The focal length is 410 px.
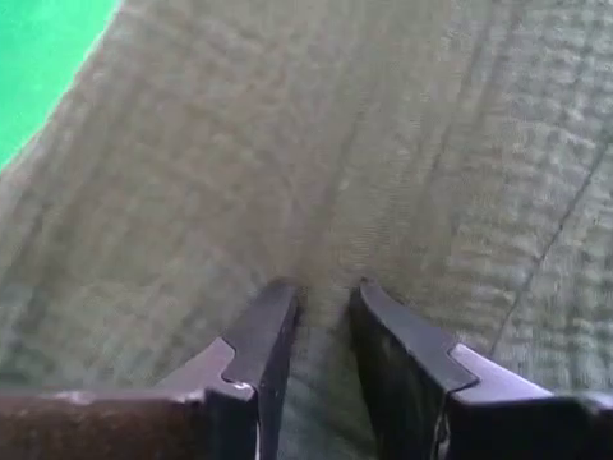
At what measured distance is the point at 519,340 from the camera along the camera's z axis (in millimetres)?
100

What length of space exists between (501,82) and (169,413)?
0.366 ft

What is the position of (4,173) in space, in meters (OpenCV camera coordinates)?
(-0.073, -0.014, 0.093)

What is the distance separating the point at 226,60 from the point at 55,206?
5.6cm

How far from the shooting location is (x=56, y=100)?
10.2 cm

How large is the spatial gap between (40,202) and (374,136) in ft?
0.28

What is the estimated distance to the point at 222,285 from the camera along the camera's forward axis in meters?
0.10

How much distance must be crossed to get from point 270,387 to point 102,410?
0.132ft

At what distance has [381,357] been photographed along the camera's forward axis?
0.264 feet

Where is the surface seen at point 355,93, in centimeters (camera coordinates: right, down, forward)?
(1.2, -3.5, 10.9)

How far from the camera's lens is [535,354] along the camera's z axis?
0.327 feet

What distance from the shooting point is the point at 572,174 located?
4.21 inches

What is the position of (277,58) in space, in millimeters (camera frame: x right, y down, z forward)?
(-8, -45, 107)

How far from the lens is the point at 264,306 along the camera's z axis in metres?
0.09

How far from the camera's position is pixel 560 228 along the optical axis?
0.10 metres

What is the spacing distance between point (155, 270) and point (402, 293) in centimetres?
6.0

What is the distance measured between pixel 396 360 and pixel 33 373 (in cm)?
8.2

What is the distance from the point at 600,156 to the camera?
0.356 ft
